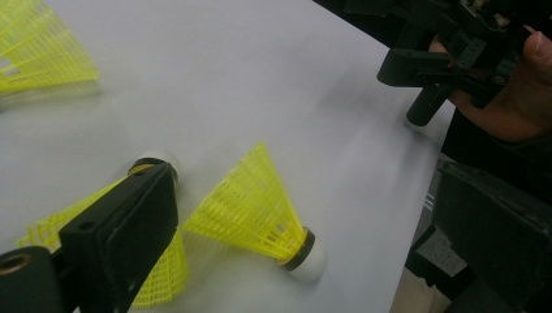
the yellow shuttlecock @ (261, 213)-the point at (395, 257) closer to camera = The yellow shuttlecock @ (261, 213)
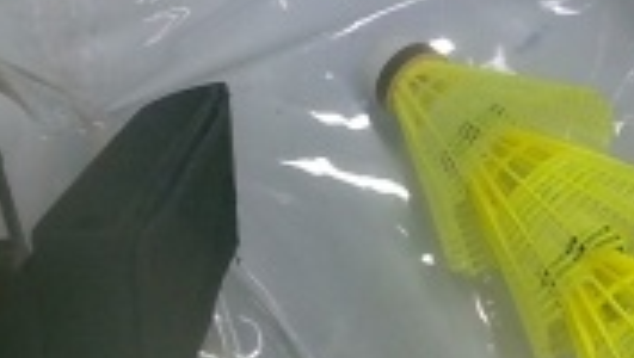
the shuttlecocks @ (560, 209)-the point at (614, 37) closer to camera = The shuttlecocks @ (560, 209)
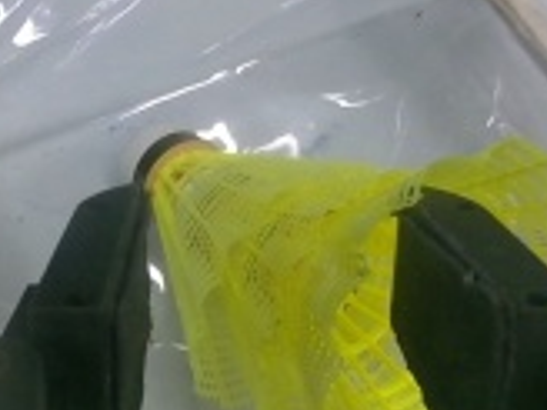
the point at (535, 365)-the point at (368, 21) closer to camera = The point at (535, 365)
